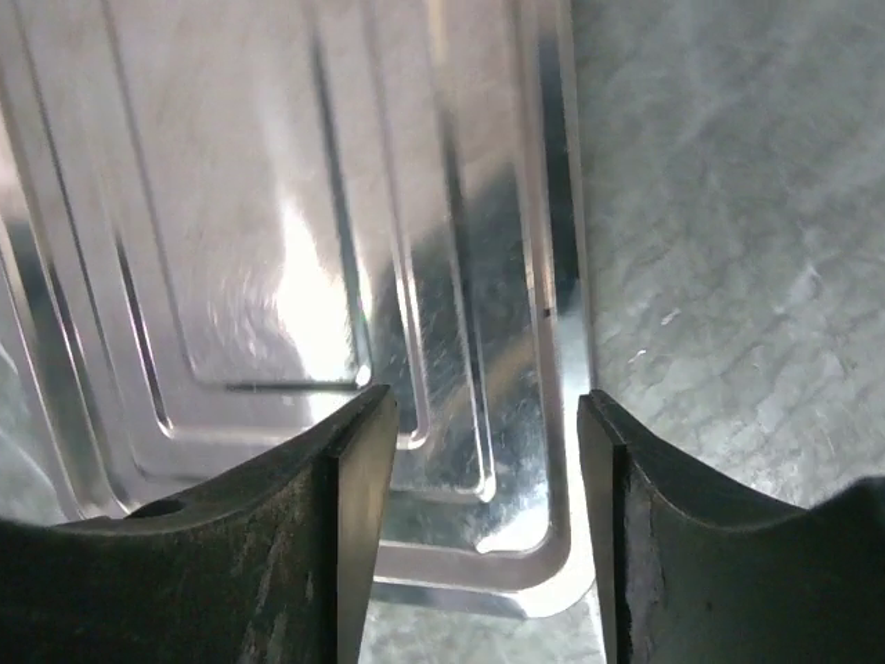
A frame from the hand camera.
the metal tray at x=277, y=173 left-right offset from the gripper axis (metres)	left by 0.079
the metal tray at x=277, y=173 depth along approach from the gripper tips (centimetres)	10.0
